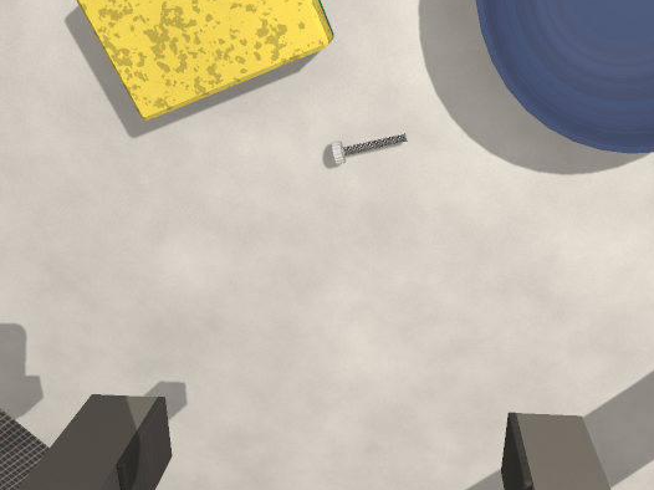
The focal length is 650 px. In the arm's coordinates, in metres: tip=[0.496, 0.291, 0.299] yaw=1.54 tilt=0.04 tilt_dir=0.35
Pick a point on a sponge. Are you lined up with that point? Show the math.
Sponge: pixel (202, 23)
Going straight down, the gripper lands at: (379, 119)
Gap right in the picture ≈ -0.080 m
Gap up in the picture ≈ 0.048 m
Picture right, in the arm's axes = (cos(yaw), sin(yaw)) = (cos(1.54), sin(1.54)) = (0.031, 1.000)
Picture up, in the arm's axes = (-sin(yaw), cos(yaw)) = (-1.000, 0.031)
Move = gap right × picture right + gap up × picture up = -0.080 × (0.031, 1.000) + 0.048 × (-1.000, 0.031) = (-0.050, -0.079) m
New position = tip + move = (0.496, 0.291) + (-0.050, -0.079) = (0.446, 0.212) m
Length of the move = √((-0.050)² + (-0.079)²) = 0.093 m
Lined up (within 0.02 m)? 0.093 ≥ 0.02, so no
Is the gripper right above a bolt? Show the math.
Bolt: pixel (362, 147)
Going straight down, the gripper lands at: (379, 119)
Gap right in the picture ≈ -0.008 m
Gap up in the picture ≈ -0.012 m
Picture right, in the arm's axes = (cos(yaw), sin(yaw)) = (cos(1.54), sin(1.54)) = (0.031, 1.000)
Picture up, in the arm's axes = (-sin(yaw), cos(yaw)) = (-1.000, 0.031)
Move = gap right × picture right + gap up × picture up = -0.008 × (0.031, 1.000) + (-0.012) × (-1.000, 0.031) = (0.012, -0.008) m
New position = tip + move = (0.496, 0.291) + (0.012, -0.008) = (0.508, 0.283) m
Length of the move = √(0.012² + (-0.008)²) = 0.014 m
Lined up (within 0.02 m)? 0.014 < 0.02, so yes
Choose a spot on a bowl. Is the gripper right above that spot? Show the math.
Bowl: pixel (639, 41)
Going straight down, the gripper lands at: (379, 119)
Gap right in the picture ≈ 0.127 m
Gap up in the picture ≈ 0.045 m
Picture right, in the arm's axes = (cos(yaw), sin(yaw)) = (cos(1.54), sin(1.54)) = (0.031, 1.000)
Picture up, in the arm's axes = (-sin(yaw), cos(yaw)) = (-1.000, 0.031)
Move = gap right × picture right + gap up × picture up = 0.127 × (0.031, 1.000) + 0.045 × (-1.000, 0.031) = (-0.041, 0.128) m
New position = tip + move = (0.496, 0.291) + (-0.041, 0.128) = (0.455, 0.419) m
Length of the move = √((-0.041)² + 0.128²) = 0.134 m
Lined up (within 0.02 m)? 0.134 ≥ 0.02, so no
